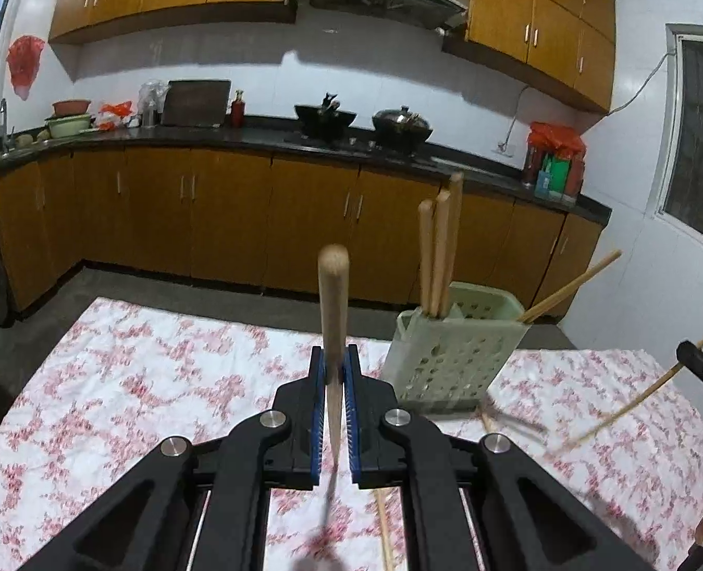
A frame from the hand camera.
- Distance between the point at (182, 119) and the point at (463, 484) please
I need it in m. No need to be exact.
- 2.02 meters.
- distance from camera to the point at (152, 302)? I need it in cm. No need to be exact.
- 133 centimeters.
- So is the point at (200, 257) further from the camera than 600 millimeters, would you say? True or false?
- True.
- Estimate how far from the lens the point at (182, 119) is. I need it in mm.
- 1500 millimeters.
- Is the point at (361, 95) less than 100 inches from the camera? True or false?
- True.
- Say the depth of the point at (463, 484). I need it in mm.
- 65 millimeters.
